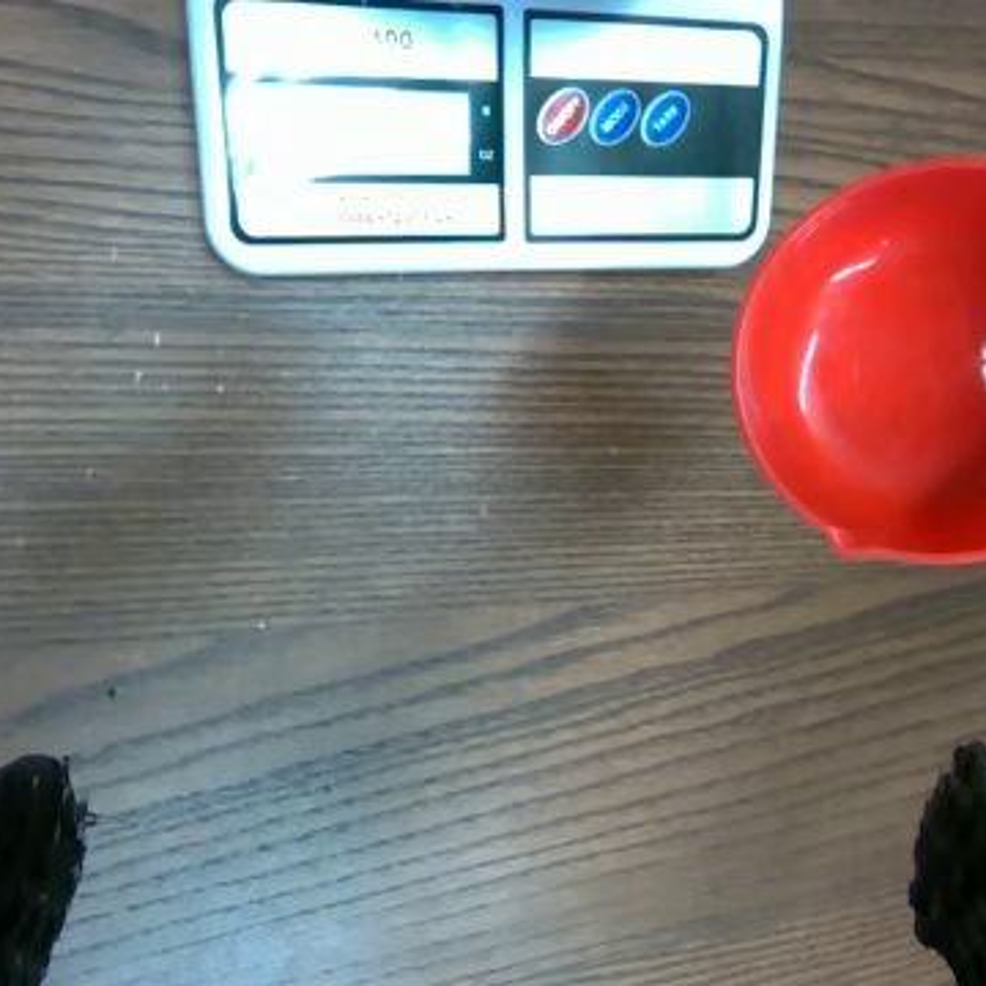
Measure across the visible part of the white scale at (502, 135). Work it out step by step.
Actual size ~ 14.9 cm
Opposite edges: (201, 136), (773, 136)
Size in pixels = 773 - 201 = 572 px
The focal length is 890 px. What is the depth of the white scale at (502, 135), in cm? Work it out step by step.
Distance from the camera = focal length * actual size / size in pixels = 890 * 14.9 / 572 = 23.2 cm
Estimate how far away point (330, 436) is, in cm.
24.0
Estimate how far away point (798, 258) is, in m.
0.15
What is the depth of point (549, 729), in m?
0.27
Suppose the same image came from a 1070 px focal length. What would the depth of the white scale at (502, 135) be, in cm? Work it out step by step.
Distance from the camera = focal length * actual size / size in pixels = 1070 * 14.9 / 572 = 27.9 cm
